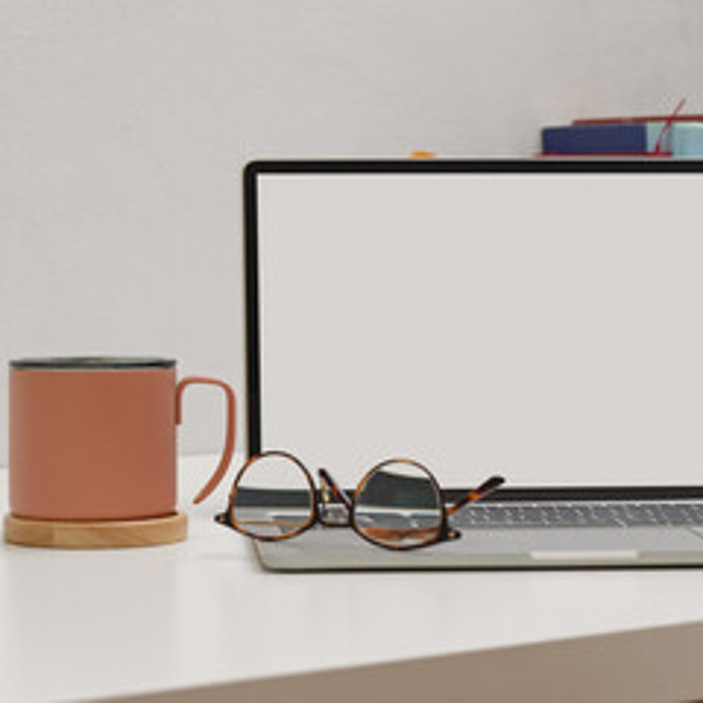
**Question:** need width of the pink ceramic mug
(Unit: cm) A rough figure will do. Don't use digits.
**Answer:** eight centimetres

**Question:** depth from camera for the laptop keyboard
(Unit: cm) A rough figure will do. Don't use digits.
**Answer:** one hundred forty-two centimetres

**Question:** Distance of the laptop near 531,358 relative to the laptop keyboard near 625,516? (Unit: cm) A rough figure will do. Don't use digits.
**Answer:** thirteen centimetres

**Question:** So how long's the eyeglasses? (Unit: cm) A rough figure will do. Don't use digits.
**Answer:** fourteen centimetres

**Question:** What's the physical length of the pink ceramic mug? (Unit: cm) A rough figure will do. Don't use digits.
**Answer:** twelve centimetres

